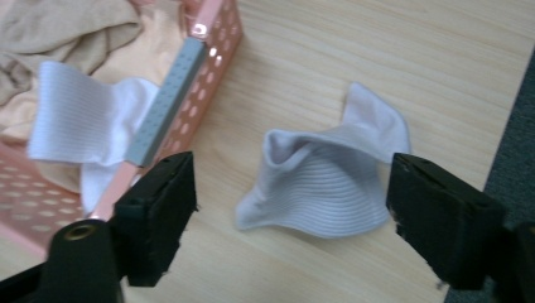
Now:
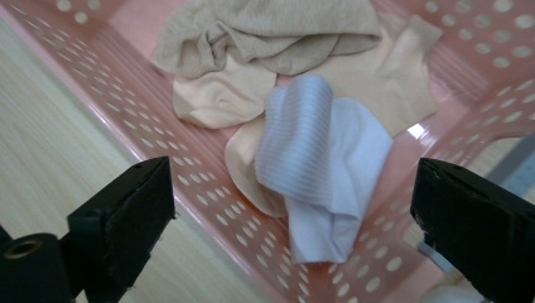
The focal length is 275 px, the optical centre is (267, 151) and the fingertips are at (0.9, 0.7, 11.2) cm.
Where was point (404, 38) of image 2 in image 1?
[156, 17]
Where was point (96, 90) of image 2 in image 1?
out of view
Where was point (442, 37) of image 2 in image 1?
[183, 5]
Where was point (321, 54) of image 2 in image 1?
[99, 52]
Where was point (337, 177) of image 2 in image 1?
[114, 138]
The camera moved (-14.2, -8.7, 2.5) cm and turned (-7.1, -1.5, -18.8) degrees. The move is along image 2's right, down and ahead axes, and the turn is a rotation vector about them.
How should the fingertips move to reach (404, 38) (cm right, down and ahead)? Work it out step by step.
Match in image 1: (156, 17)
Lens distortion: small
Corrected for the turn = (156, 17) rotated by (7.1, 1.5, 18.8) degrees = (214, -57)
Parallax in x = 214 - 404 = -190 px
Pixels from centre = 214 - 267 = -53 px
Depth = (focal length · move right - pixels from centre · move ahead) / parallax = (275 · (-14.2) - (-53) · 2.5) / (-190) = (-3905 - (-132.5)) / (-190) = -3772.5 / (-190) = 19.9 cm
Right of the camera ≈ 10.1 cm
Down from the camera ≈ -8.2 cm
From the fingertips = (right, down, depth) - fingertips = (10.1, -8.2, 19.9) - (0.9, 0.7, 11.2) = (9.2, -8.9, 8.7) cm
Between the fingers? no
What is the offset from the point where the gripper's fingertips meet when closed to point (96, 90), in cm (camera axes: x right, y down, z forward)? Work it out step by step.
Match in image 1: out of view, so can't triangulate
Depth by eye ≈ 16.0 cm
Right of the camera = (x - centre x) · depth / focal length = (96 - 267) · 16.0 / 275 = -9.9 cm
Down from the camera = (y - centre y) · depth / focal length = (90 - 151) · 16.0 / 275 = -3.5 cm
From the fingertips = (right, down, depth) - fingertips = (-9.9, -3.5, 16.0) - (0.9, 0.7, 11.2) = (-10.8, -4.2, 4.8) cm
Between the fingers? no
